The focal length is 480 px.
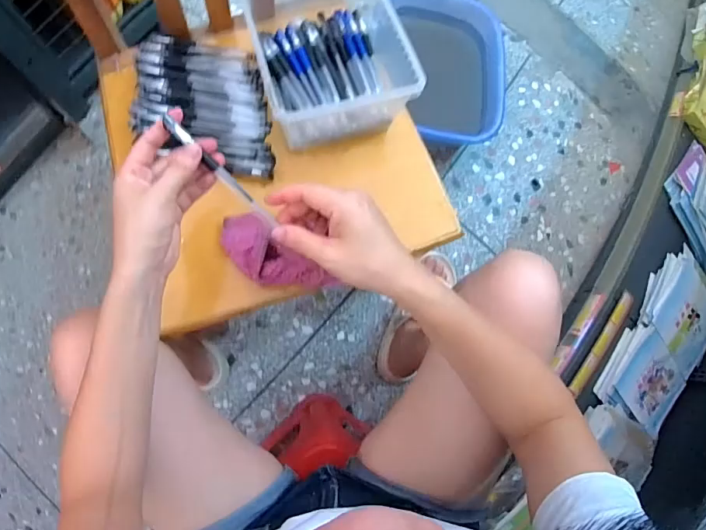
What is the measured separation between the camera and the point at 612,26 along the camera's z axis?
42.84 inches

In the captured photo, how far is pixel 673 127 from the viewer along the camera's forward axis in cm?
90.5

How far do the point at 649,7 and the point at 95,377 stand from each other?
1644 millimetres

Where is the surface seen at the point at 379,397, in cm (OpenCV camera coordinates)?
(5.8, 25.3, 89.7)

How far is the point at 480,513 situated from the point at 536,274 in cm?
31.9

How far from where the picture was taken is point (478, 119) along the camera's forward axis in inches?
37.00

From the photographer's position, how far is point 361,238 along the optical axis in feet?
1.229

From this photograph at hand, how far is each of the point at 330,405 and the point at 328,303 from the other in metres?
0.192

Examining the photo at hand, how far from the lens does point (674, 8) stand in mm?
1136

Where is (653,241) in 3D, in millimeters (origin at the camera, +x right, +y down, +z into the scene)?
(637, -23, 857)

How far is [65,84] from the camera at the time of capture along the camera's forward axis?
2.487 ft

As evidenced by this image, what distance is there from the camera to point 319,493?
522 millimetres

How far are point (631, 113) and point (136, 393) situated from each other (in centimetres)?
127.1

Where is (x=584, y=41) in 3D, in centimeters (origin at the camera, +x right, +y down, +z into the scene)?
(65.1, -55.2, 107.0)

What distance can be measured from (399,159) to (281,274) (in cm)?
21.1

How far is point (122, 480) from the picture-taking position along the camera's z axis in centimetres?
34.0

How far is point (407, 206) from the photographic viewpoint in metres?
0.566
